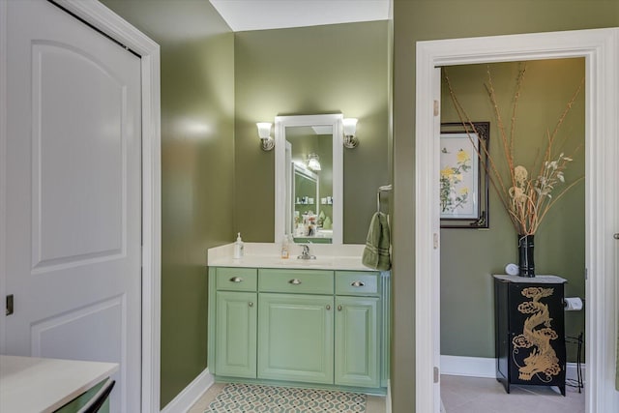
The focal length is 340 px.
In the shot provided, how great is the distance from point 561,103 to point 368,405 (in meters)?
2.72

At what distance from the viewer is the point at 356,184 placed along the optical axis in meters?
2.92

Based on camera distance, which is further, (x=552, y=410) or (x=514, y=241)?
(x=514, y=241)

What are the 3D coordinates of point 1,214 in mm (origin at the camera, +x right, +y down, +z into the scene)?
(-1047, 26, 1155)

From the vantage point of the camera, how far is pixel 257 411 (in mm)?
2234

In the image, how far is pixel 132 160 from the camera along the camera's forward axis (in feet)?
5.91

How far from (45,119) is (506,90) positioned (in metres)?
3.04

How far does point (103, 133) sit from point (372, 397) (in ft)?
7.81

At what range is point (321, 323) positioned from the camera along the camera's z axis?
244 cm

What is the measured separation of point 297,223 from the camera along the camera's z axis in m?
3.05

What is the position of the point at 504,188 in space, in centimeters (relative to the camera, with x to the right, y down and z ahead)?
(158, -15, 276)

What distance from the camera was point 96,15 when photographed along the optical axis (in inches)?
59.1

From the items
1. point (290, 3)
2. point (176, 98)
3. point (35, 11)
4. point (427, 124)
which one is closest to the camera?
point (35, 11)

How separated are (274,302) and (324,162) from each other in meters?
1.25

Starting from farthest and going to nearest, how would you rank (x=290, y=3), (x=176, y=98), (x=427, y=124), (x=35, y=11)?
(x=290, y=3), (x=176, y=98), (x=427, y=124), (x=35, y=11)

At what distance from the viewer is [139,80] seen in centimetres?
186

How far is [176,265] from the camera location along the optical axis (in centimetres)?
214

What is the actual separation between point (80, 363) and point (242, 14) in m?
2.70

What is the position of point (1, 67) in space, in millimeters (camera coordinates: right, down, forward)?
(-1043, -472, 1151)

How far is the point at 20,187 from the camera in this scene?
1.23m

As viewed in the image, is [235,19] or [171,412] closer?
[171,412]

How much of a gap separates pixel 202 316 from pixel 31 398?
177 cm

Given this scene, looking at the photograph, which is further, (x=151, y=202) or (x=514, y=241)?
(x=514, y=241)
